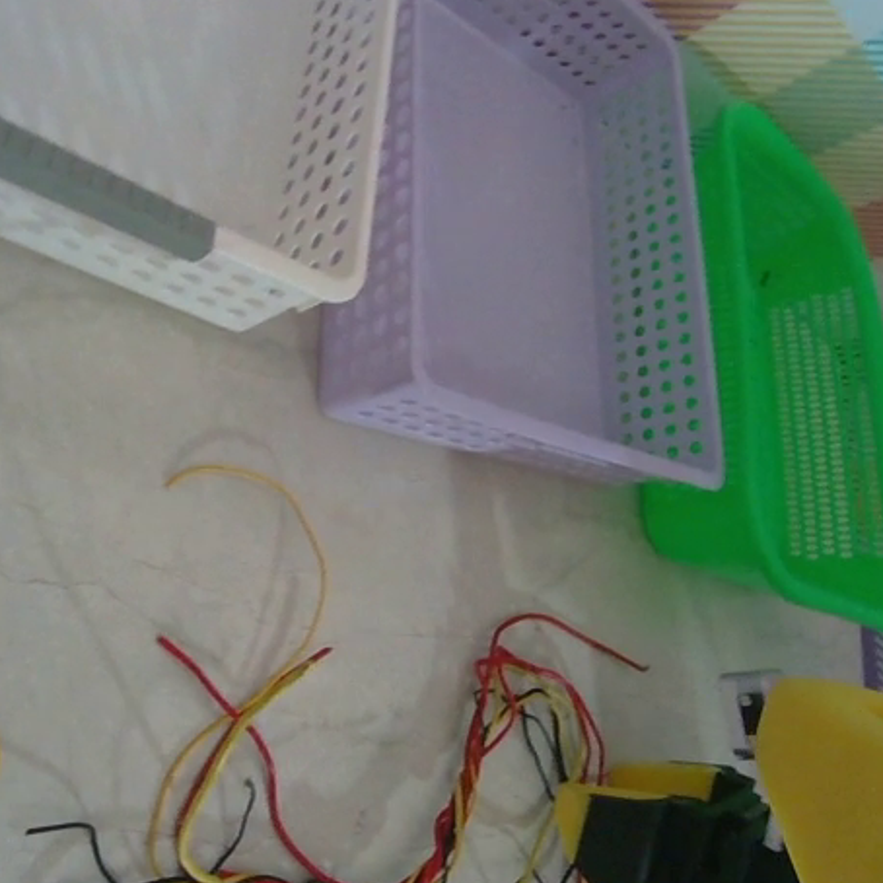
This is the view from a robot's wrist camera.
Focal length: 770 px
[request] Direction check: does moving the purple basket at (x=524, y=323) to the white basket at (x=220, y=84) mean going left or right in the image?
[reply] left
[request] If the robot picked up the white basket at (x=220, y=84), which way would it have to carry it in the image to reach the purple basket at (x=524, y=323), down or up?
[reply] down
